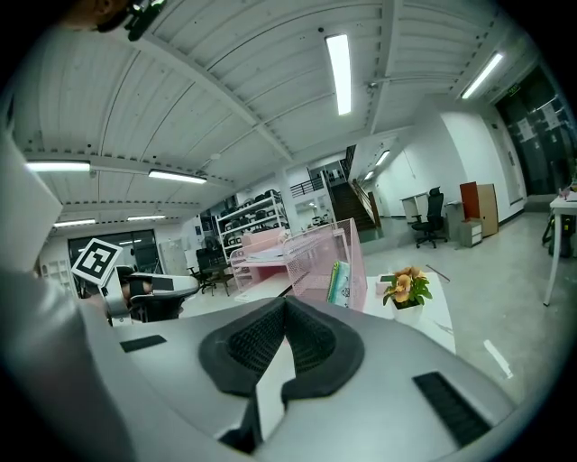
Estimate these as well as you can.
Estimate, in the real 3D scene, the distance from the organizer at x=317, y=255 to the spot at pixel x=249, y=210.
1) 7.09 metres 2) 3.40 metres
2
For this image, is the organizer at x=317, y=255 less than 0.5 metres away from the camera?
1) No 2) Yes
2
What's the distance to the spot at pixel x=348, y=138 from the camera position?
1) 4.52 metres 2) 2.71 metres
2
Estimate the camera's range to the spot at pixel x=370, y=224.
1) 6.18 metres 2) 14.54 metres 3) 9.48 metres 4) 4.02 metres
4
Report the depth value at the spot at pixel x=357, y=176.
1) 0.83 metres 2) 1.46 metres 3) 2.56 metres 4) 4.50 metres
4
